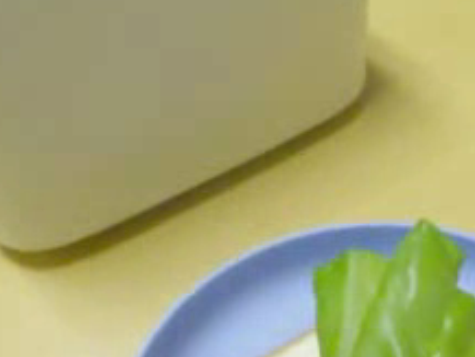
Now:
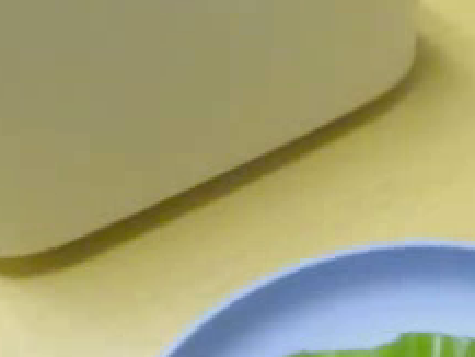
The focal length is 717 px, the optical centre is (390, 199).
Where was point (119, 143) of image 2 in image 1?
[127, 155]
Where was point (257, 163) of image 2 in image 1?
[237, 172]
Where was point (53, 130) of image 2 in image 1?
[77, 145]
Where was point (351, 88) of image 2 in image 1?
[313, 108]
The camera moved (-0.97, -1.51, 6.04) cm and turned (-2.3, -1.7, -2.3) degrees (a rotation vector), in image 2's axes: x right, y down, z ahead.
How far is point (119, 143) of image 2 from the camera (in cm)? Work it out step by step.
Same point in image 1: (127, 155)
Lens distortion: too large to triangulate
Depth by eye ≈ 22.7 cm
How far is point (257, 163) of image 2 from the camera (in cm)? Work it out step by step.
Same point in image 1: (237, 172)
Lens distortion: too large to triangulate
Depth by eye ≈ 29.2 cm
